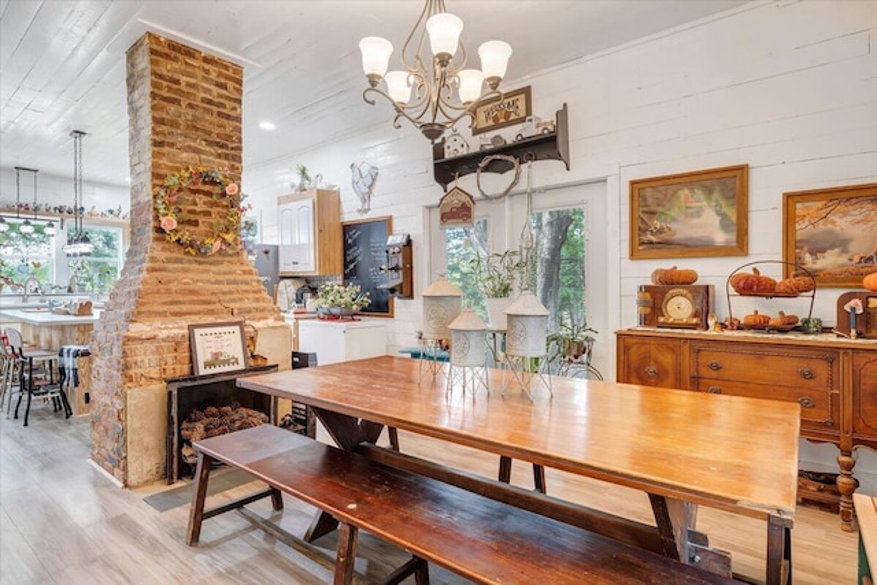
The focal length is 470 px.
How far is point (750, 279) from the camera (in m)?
2.660
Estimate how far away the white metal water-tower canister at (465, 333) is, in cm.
179.6
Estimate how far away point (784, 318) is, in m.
2.611
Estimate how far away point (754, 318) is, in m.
2.682
